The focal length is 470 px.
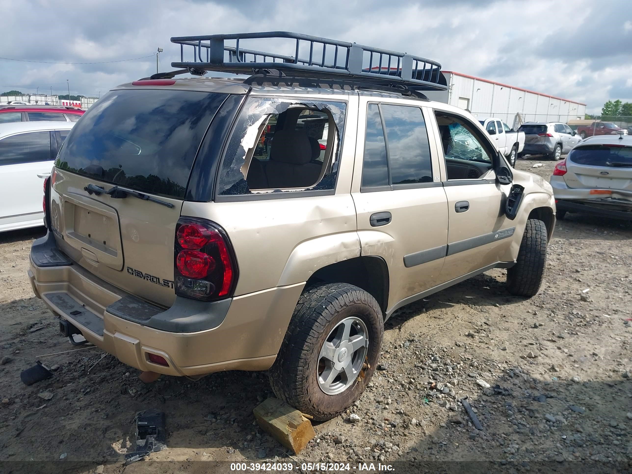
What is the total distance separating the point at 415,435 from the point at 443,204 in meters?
1.65

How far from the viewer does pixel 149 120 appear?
260 cm

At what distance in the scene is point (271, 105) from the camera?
99.6 inches

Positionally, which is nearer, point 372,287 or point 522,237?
point 372,287

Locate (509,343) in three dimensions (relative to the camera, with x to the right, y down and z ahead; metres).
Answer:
(1.63, 0.90, 3.96)

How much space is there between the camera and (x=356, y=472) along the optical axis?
2.53 meters

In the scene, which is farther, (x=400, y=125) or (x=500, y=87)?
(x=500, y=87)

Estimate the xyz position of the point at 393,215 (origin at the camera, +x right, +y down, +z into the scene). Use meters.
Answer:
(0.51, -0.14, 3.10)

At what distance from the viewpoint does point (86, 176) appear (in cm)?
277

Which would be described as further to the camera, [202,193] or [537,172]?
[537,172]

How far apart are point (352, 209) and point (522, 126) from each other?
20418 millimetres

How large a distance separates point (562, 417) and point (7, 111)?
11997 mm

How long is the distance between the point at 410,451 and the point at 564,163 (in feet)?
24.2

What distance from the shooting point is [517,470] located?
101 inches

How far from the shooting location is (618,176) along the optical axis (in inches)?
300

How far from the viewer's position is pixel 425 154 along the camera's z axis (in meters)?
3.51

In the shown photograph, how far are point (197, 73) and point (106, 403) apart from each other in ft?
7.69

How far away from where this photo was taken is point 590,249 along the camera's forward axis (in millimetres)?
6992

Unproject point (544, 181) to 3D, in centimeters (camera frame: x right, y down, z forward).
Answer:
(250, -61, 514)

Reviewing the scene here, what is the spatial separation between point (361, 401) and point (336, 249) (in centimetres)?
113

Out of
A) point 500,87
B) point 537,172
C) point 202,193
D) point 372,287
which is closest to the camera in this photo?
point 202,193

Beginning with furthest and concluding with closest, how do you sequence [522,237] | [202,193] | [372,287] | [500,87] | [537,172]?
[500,87] → [537,172] → [522,237] → [372,287] → [202,193]

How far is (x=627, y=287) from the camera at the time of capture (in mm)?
5398
